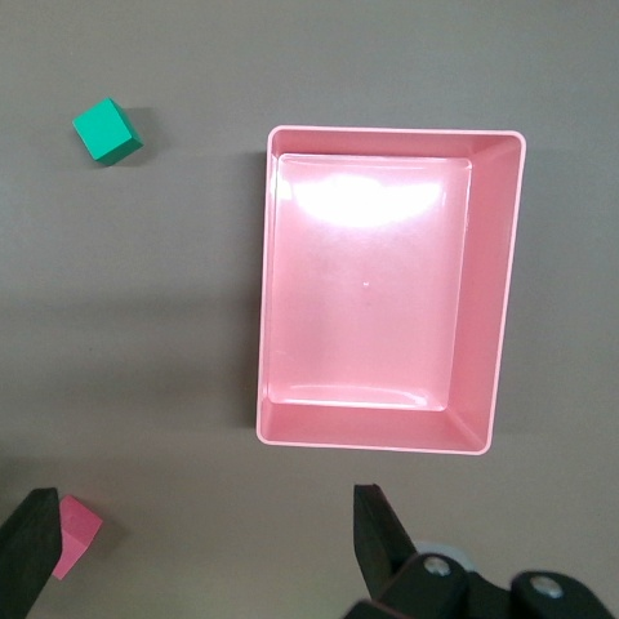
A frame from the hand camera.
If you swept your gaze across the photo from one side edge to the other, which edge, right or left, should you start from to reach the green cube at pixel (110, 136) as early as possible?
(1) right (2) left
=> (2) left
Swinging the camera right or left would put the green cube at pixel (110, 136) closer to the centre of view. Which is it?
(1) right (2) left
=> (2) left
